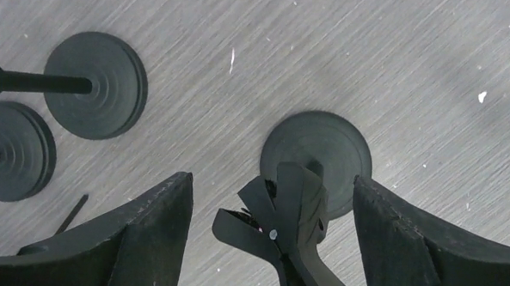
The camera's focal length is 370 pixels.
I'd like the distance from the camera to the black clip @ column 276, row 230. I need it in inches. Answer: 6 in
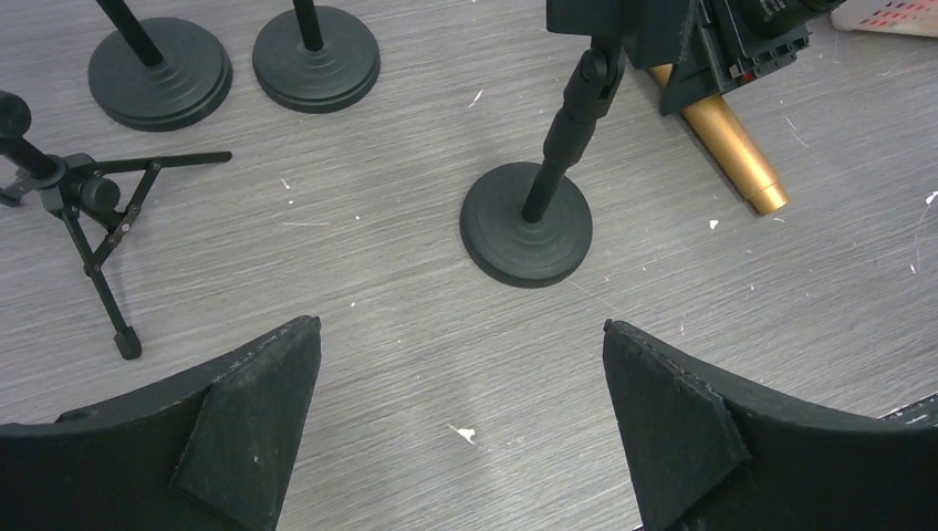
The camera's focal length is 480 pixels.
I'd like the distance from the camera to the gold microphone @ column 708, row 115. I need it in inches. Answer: 17 in
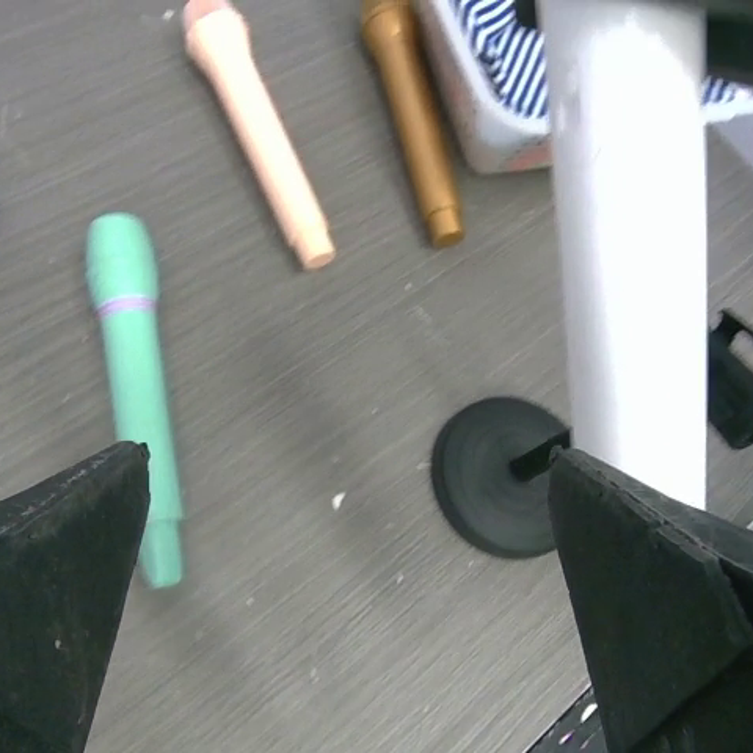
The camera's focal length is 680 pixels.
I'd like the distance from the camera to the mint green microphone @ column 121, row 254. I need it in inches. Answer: 17 in
